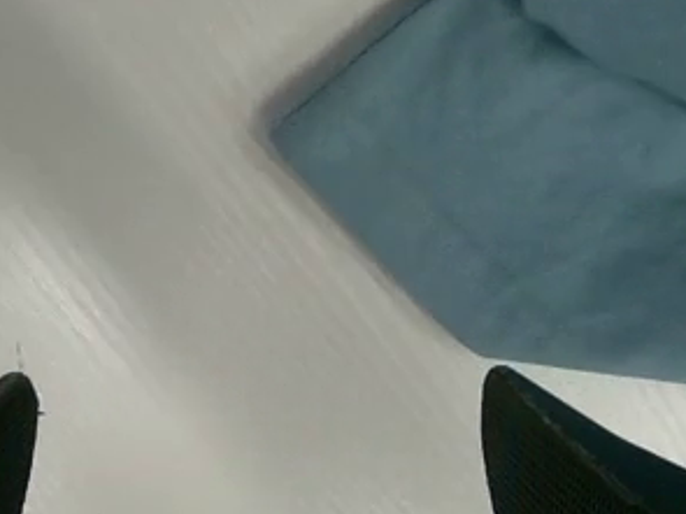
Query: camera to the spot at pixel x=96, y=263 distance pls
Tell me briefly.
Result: Approximately 226 millimetres.
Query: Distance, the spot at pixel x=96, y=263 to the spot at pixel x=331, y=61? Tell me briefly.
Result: Around 77 millimetres.
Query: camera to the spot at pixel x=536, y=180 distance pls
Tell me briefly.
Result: Maybe 245 millimetres.
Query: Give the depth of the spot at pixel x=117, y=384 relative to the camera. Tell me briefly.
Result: Roughly 240 millimetres from the viewpoint.
